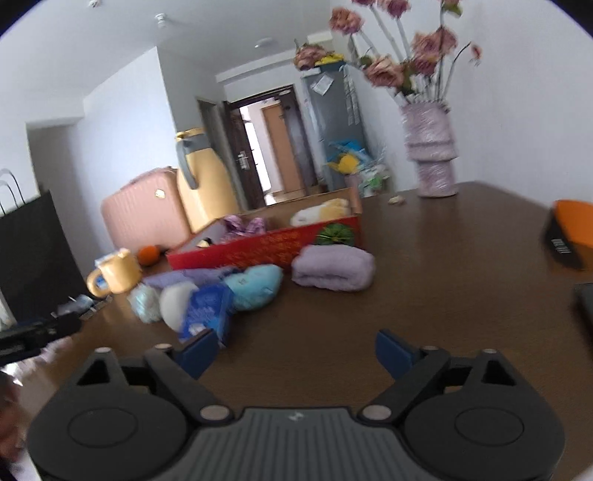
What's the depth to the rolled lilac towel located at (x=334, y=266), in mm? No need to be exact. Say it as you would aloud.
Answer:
three hundred sixteen millimetres
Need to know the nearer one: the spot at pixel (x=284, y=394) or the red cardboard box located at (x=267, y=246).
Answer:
the spot at pixel (x=284, y=394)
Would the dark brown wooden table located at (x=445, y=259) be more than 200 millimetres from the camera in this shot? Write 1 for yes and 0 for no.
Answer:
1
